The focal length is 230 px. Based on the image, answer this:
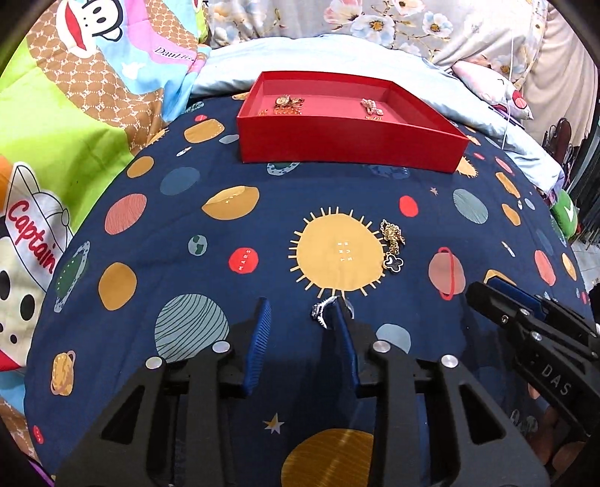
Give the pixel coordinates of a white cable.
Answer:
(508, 75)

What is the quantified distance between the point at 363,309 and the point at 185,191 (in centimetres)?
17.4

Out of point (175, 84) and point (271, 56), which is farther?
point (271, 56)

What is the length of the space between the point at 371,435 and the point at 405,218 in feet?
0.518

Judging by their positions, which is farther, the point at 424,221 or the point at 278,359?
the point at 424,221

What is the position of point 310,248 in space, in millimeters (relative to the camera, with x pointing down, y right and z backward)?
(3, 7, -154)

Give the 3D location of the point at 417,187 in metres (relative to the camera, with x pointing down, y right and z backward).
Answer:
(-0.054, 0.114, -0.198)

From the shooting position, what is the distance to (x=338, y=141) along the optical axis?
19.4cm

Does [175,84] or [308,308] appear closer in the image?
[308,308]

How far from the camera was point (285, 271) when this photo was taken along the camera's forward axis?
5.64 inches

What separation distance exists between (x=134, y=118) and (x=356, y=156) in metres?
0.307

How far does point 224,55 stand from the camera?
54.1 cm

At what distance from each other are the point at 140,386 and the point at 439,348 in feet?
0.502

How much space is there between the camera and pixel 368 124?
178 mm

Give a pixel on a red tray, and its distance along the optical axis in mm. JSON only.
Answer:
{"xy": [349, 141], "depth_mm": 193}

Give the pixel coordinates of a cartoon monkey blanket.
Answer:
(75, 112)

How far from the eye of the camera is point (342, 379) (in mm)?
105

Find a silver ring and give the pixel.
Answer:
[324, 309]

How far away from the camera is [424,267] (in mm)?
148

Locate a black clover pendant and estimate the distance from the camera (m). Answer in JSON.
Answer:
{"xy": [393, 263], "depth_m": 0.150}

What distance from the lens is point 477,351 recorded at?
0.109m

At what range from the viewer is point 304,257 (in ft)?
0.493

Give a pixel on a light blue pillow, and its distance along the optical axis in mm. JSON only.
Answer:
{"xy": [319, 56], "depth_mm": 520}
